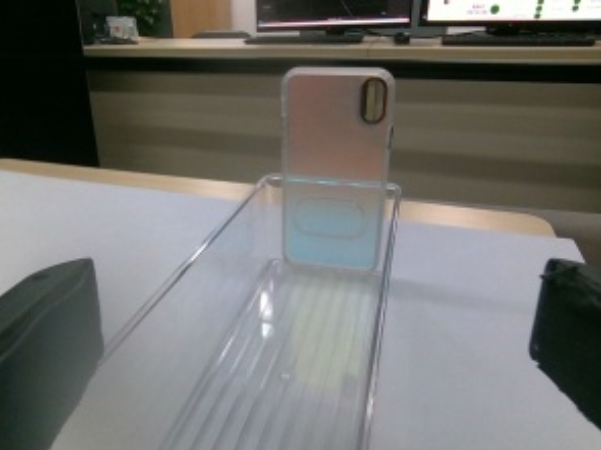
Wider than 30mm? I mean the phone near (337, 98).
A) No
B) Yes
B
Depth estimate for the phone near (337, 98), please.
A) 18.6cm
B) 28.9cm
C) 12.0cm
B
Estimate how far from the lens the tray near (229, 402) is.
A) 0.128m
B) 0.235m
B
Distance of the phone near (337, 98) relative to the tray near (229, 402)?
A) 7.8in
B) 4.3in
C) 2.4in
A
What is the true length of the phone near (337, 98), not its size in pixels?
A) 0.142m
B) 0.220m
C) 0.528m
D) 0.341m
A
